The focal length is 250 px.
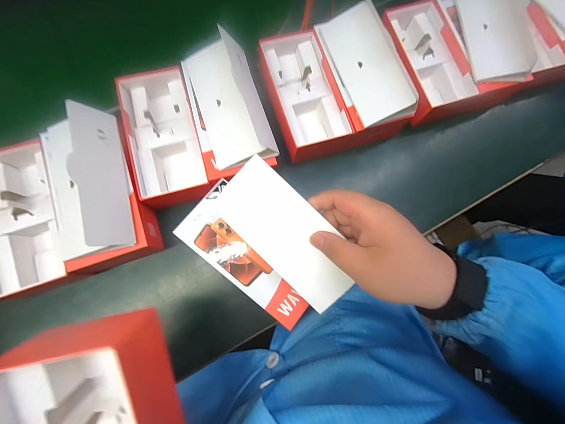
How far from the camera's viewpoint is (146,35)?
1.047m

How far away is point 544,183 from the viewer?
0.721 m

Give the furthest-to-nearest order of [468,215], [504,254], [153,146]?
[468,215]
[504,254]
[153,146]

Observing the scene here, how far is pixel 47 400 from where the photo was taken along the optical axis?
0.561 feet

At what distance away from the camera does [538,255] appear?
1.572 feet

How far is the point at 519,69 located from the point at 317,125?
305mm

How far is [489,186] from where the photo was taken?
1.366 ft

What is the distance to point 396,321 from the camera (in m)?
0.369

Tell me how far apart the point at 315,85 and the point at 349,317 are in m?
0.352

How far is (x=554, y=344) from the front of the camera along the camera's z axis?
19.9 centimetres

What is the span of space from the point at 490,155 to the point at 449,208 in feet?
0.366

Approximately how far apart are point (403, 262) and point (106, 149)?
34.7cm

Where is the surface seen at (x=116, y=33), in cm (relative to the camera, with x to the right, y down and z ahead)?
(-65.3, -70.2, 100.3)

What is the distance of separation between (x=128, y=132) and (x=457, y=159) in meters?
0.496

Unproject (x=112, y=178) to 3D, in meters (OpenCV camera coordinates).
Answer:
(-0.199, -0.039, 0.298)

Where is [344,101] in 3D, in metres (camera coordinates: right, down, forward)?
(0.088, -0.156, 0.361)

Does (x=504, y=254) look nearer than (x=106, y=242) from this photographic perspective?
No

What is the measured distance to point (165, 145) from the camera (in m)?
0.361

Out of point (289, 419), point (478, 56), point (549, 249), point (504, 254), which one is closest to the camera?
point (289, 419)

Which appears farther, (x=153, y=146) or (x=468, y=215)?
(x=468, y=215)

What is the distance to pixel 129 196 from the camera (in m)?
0.311

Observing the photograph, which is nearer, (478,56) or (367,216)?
(367,216)

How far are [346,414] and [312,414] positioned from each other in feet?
0.091
